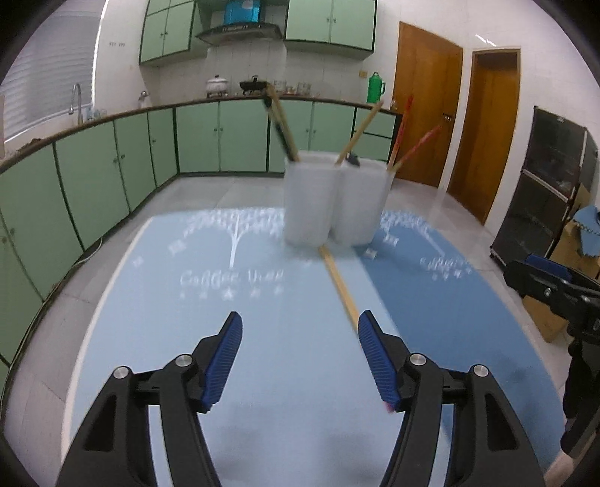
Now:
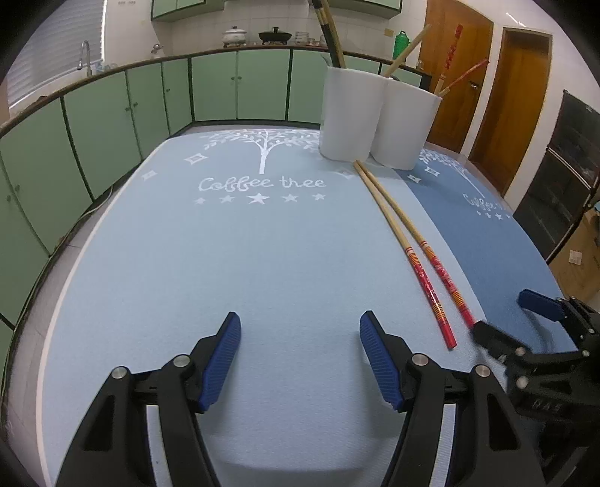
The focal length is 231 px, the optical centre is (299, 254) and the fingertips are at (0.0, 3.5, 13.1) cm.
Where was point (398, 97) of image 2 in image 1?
[350, 184]
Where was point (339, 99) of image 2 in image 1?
[296, 193]
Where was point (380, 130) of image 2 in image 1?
[336, 214]
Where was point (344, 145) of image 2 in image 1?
[303, 232]
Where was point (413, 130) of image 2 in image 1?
[367, 210]
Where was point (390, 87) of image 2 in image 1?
[343, 176]
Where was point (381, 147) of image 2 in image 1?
[339, 228]
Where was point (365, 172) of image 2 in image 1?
[325, 255]
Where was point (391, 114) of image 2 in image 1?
[345, 199]
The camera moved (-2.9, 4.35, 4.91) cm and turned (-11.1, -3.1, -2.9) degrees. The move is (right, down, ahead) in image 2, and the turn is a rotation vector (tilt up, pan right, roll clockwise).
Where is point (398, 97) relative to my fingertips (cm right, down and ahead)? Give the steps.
Match in image 1: (350, 184)
Lens distortion: too large to triangulate
Depth by eye: about 20.4 cm
Right of the camera: about 11.5 cm
Down from the camera: about -18.3 cm
Offset = (right, down, depth) - fingertips = (11.5, -18.3, 20.4) - (0.0, 3.5, 13.1) = (11.5, -21.8, 7.3) cm
Between the fingers? no
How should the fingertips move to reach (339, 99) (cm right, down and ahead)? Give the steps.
Match in image 1: (296, 193)
Lens distortion: too large to triangulate
Depth by eye: about 21.2 cm
Right of the camera: about 4.4 cm
Down from the camera: about -17.4 cm
Offset = (right, down, depth) - fingertips = (4.4, -17.4, 21.2) - (0.0, 3.5, 13.1) = (4.4, -20.9, 8.1) cm
Between the fingers? no
